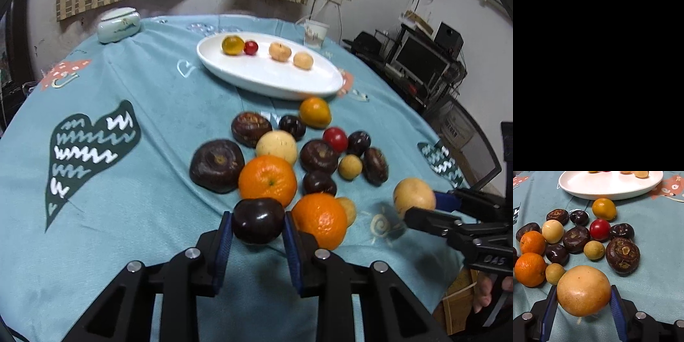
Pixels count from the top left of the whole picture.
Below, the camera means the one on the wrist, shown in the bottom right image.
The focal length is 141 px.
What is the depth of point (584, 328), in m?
0.14
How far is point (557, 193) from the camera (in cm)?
33.3
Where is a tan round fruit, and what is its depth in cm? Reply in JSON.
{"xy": [583, 290], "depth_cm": 9.9}
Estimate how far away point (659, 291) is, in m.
0.14
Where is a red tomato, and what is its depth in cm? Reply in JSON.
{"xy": [599, 229], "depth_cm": 19.4}
